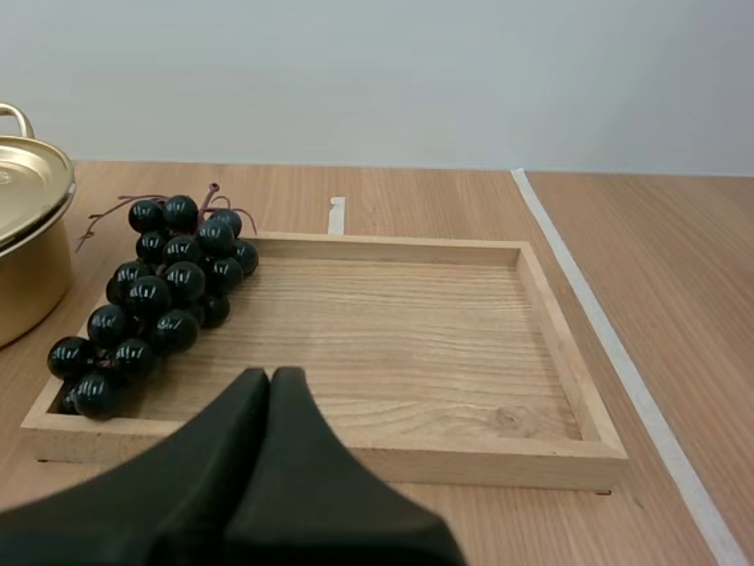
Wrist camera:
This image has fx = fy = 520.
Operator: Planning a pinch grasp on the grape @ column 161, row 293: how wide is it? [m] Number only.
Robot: 0.019
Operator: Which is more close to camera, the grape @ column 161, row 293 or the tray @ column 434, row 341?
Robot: grape
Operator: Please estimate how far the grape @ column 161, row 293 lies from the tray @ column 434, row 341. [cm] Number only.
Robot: 14.7
